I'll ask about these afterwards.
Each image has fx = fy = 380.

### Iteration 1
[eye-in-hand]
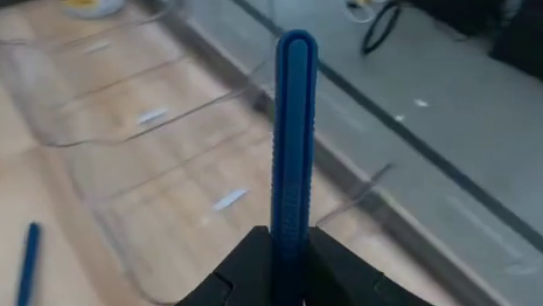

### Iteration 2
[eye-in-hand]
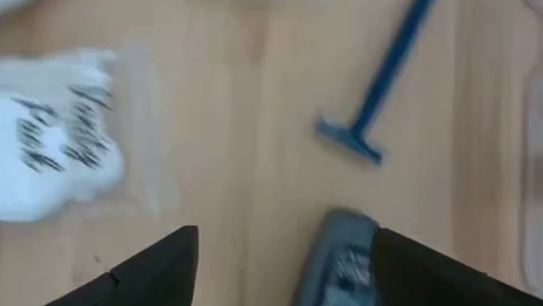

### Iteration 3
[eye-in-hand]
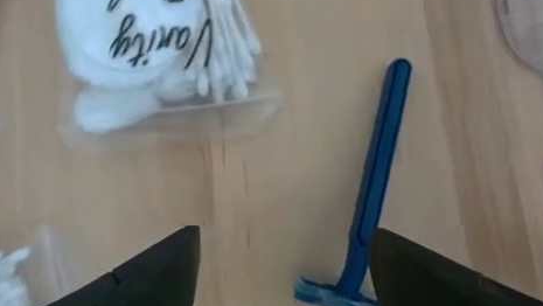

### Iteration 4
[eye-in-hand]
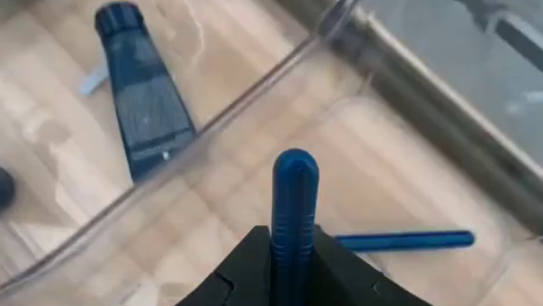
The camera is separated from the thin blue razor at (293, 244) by 8.7 cm.
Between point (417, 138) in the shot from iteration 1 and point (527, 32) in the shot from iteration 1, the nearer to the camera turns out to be point (417, 138) in the shot from iteration 1.
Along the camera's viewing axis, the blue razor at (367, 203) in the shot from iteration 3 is 16.0 cm out.
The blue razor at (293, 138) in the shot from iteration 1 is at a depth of 9.1 cm.
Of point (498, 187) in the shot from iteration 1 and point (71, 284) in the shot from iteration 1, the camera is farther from point (498, 187) in the shot from iteration 1.
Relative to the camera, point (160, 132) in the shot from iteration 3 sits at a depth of 17.1 cm.
